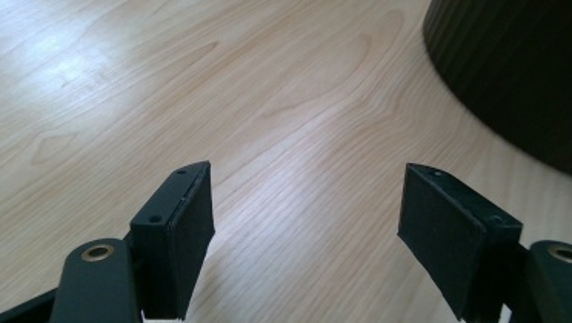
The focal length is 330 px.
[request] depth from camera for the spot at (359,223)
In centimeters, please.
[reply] 14.1 cm
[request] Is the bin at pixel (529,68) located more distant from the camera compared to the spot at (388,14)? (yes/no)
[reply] no
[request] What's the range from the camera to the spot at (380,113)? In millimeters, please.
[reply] 178 mm
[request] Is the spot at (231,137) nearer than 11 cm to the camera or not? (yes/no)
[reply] no
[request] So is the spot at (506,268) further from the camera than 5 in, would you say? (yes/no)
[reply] no
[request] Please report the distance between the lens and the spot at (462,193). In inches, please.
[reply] 3.2 in
